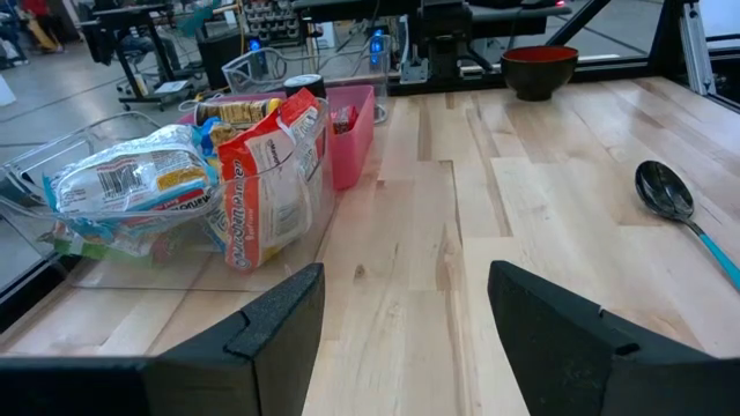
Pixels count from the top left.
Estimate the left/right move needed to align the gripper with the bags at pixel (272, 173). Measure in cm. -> Left 8 cm
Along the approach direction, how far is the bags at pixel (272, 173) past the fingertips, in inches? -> 6 in
